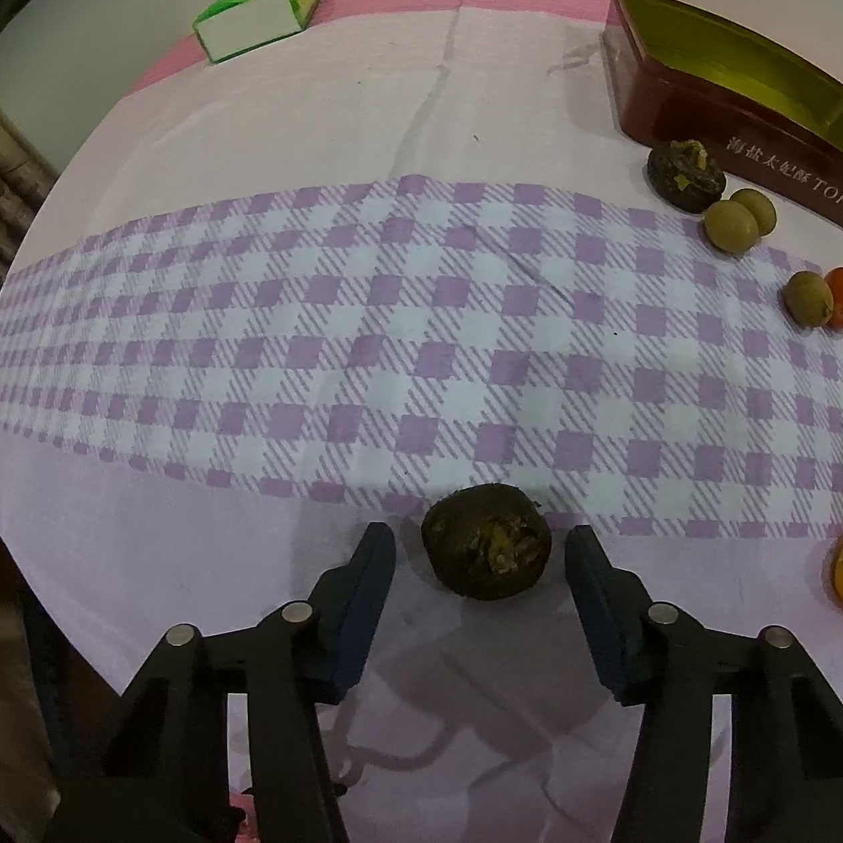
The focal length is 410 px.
**How wide is the dark brown wrinkled fruit located at [485, 539], so I know how far to open the claw? Use millimetres. No need to be exact. Answer in JSON.**
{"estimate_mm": 34}

**Next, the distance between the dark brown dried fruit located at [683, 173] and the dark brown wrinkled fruit located at [485, 539]. Use millimetres. No need to be exact. Answer in JSON.**
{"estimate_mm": 170}

**What's the distance to the dark brown dried fruit located at [683, 173] from the camera position? Use millimetres. No need to be exact. Answer in JSON.**
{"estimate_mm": 139}

